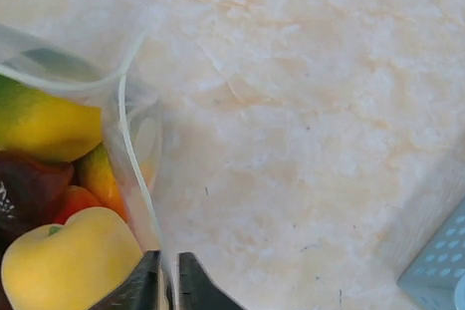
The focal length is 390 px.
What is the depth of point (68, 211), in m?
0.22
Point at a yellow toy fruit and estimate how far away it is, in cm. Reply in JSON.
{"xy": [61, 268], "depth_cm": 14.8}
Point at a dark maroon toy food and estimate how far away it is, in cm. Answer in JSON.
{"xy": [16, 190], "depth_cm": 20.0}
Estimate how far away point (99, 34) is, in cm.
36.0
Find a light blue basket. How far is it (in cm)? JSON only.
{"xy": [450, 278], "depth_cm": 27.7}
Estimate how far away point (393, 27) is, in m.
0.37
